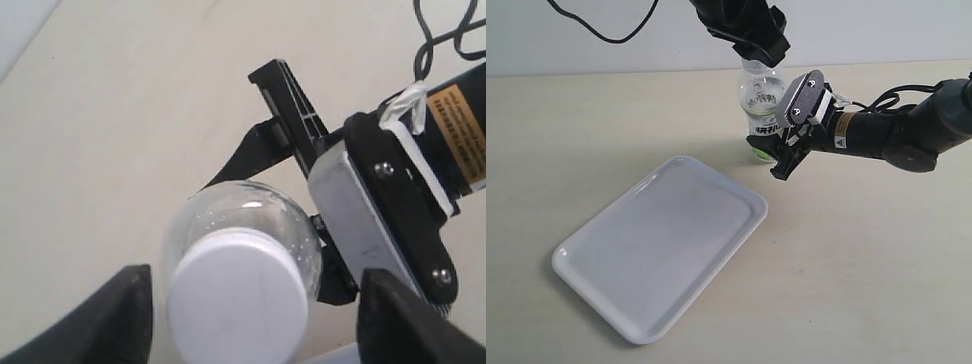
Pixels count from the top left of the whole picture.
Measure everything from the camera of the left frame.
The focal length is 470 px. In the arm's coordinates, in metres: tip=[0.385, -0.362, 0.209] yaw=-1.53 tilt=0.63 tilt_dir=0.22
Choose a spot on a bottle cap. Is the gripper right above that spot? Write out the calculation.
Bottle cap: pixel (237, 317)
Going straight down, the gripper lands at: (263, 301)
Offset right in the picture ≈ -0.007 m
Offset up in the picture ≈ -0.005 m
Picture right, in the arm's axes = (cos(yaw), sin(yaw)) = (cos(-1.53), sin(-1.53)) = (0.041, -0.999)
Picture up, in the arm's axes = (-sin(yaw), cos(yaw)) = (0.999, 0.041)
Move = offset right × picture right + offset up × picture up = -0.007 × (0.041, -0.999) + (-0.005) × (0.999, 0.041) = (-0.005, 0.007) m
New position = tip + move = (0.385, -0.362) + (-0.005, 0.007) = (0.380, -0.355) m
Distance to move = √((-0.005)² + 0.007²) = 0.009 m
Lined up (within 0.02 m)? 0.009 < 0.02, so yes
